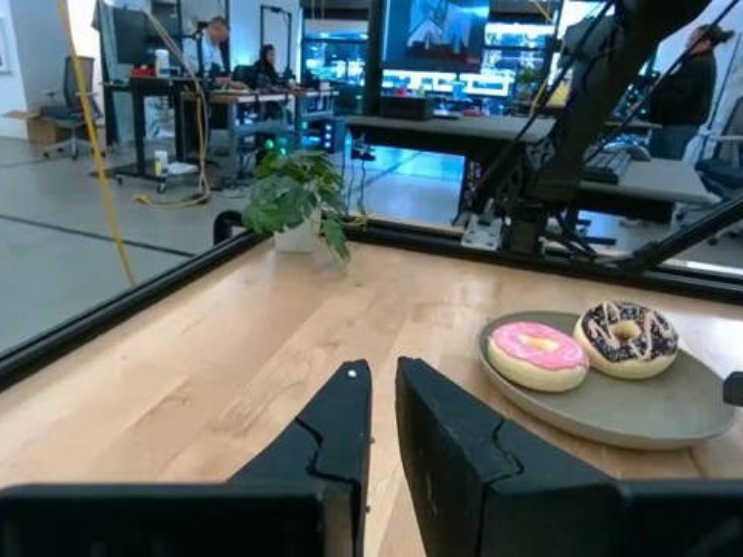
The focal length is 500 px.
lateral correction for the grey plate at column 660, row 412	right
the grey plate at column 660, row 412 distance along gripper axis	242 mm
the grey plate at column 660, row 412 vertical displacement from gripper boresight, wrist camera	down by 176 mm
